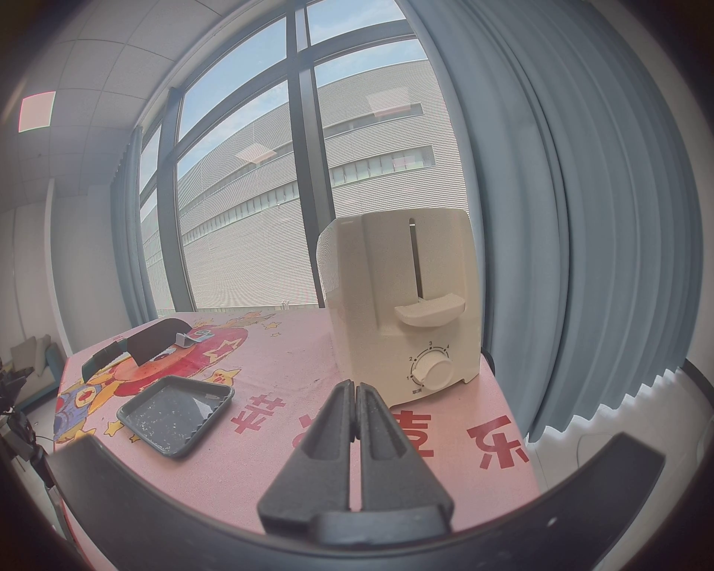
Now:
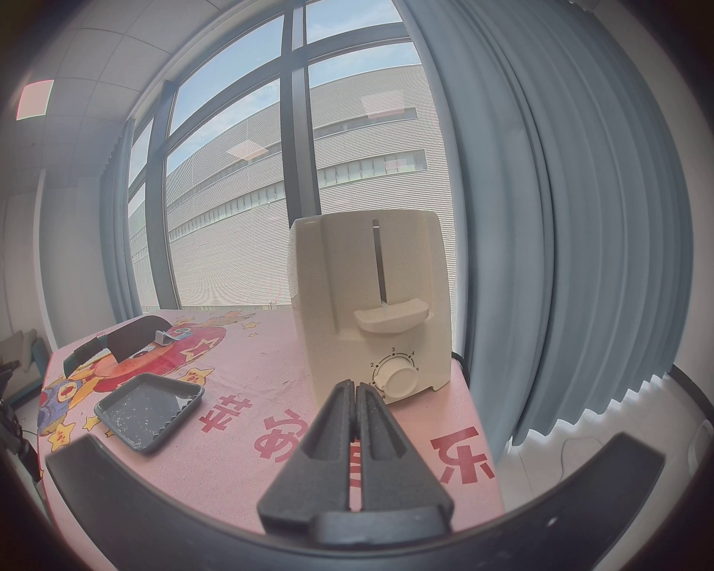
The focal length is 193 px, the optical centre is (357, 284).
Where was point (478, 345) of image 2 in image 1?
[496, 341]
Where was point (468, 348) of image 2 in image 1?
[486, 345]
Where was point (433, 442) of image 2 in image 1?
[469, 431]
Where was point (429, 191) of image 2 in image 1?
[437, 187]
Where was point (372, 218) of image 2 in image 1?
[409, 216]
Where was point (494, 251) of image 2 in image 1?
[511, 247]
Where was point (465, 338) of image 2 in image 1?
[483, 334]
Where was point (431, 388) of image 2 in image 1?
[462, 381]
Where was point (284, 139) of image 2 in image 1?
[296, 140]
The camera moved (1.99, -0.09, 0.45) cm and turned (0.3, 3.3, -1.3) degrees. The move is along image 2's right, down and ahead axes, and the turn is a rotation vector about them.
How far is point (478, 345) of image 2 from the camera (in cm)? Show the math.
In image 1: (496, 341)
Lens distortion: too large to triangulate
Depth: about 49.2 cm
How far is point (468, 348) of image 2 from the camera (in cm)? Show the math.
In image 1: (486, 345)
Lens distortion: too large to triangulate
Depth: about 52.2 cm
